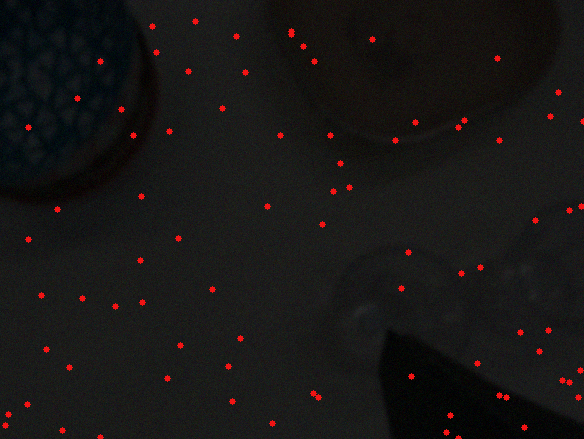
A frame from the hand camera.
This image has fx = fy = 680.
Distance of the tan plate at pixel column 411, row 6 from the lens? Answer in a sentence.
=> The tan plate at pixel column 411, row 6 has a depth from the camera of 421mm.
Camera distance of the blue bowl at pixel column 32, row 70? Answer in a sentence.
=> From the viewpoint of this photo, the blue bowl at pixel column 32, row 70 is 367mm away.
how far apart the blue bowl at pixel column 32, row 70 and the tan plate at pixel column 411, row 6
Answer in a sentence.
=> In the real scene, the blue bowl at pixel column 32, row 70 and the tan plate at pixel column 411, row 6 are separated by 224mm, point to point.
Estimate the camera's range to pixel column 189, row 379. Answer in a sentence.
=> The photo places pixel column 189, row 379 at a depth of 362mm.
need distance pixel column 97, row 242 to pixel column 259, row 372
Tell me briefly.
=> Pixel column 97, row 242 and pixel column 259, row 372 are 118mm apart.
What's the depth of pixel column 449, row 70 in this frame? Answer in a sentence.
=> From where the picture was taken, pixel column 449, row 70 is about 413mm away.
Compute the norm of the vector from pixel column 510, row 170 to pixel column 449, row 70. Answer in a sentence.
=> The 3D distance between pixel column 510, row 170 and pixel column 449, row 70 comes to 68mm.
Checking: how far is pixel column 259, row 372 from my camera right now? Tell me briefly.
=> Pixel column 259, row 372 appears at a camera distance of 366mm.
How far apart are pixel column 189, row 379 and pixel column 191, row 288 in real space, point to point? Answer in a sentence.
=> The 3D distance between pixel column 189, row 379 and pixel column 191, row 288 comes to 50mm.
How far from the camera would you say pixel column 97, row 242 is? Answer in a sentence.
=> From the viewpoint of this photo, pixel column 97, row 242 is 381mm away.
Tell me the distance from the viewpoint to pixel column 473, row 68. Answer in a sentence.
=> Pixel column 473, row 68 has a depth from the camera of 413mm.
